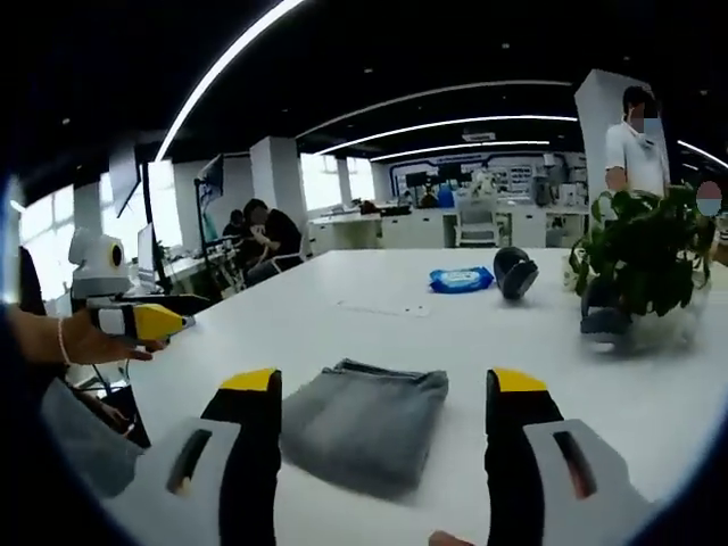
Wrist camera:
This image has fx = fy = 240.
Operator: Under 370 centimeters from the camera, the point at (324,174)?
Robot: no
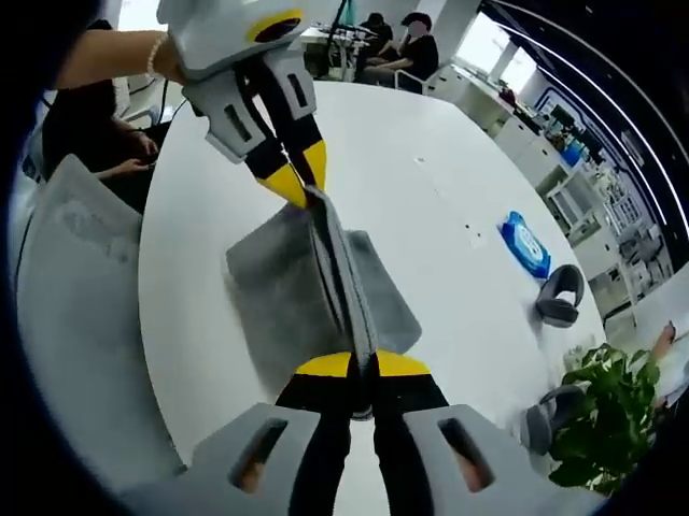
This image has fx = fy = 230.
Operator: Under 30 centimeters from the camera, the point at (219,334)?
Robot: yes
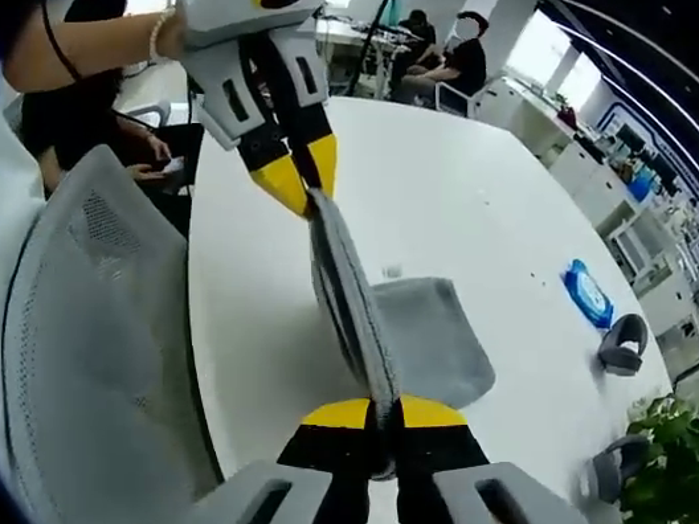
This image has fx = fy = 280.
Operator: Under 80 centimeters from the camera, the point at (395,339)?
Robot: yes
